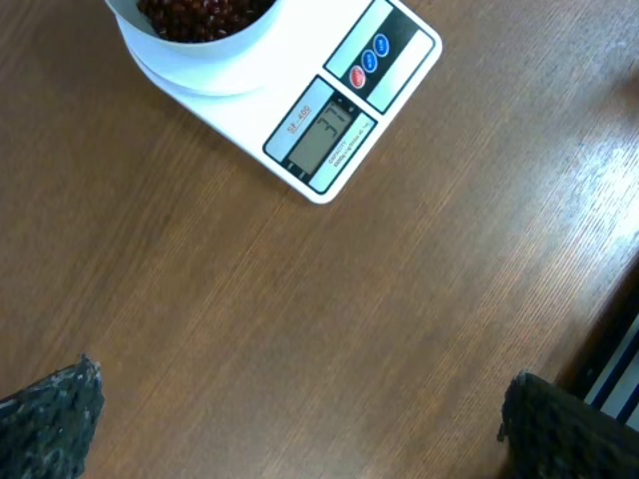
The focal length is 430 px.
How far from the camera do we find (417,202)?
12.93 inches

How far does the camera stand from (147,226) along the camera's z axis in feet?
1.063

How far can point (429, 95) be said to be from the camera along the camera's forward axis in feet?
1.086

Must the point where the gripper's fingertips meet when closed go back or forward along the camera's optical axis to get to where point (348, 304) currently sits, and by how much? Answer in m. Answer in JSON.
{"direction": "forward", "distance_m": 0.230}

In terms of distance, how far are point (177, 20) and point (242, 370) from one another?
0.812 ft

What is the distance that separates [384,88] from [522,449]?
0.884ft

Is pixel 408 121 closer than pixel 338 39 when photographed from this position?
No

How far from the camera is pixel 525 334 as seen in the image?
32.8 cm

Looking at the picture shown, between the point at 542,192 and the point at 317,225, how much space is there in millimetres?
173

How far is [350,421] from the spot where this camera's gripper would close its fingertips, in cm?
25.1

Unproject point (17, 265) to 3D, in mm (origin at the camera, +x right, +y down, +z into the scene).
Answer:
(-230, 20, 321)

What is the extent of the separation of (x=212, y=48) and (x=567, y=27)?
27.3 cm

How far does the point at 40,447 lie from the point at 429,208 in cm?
29.3

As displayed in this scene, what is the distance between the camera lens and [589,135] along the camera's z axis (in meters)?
0.333

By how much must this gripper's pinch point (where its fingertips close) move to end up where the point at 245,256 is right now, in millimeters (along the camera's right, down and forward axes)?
(-53, -21, 230)

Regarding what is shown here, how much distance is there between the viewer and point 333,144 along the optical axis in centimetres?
31.1

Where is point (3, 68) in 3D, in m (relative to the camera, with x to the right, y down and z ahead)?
(-0.245, -0.133, 0.326)

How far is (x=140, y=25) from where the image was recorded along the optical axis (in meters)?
0.266

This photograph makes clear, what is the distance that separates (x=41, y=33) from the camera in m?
0.328

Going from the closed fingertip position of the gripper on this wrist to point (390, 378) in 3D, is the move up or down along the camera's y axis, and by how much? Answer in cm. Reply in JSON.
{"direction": "down", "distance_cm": 7.0}

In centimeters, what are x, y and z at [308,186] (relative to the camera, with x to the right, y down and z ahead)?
(-0.8, -3.8, 31.0)

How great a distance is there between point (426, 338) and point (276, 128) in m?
0.190

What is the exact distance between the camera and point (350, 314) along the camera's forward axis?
1.066 ft
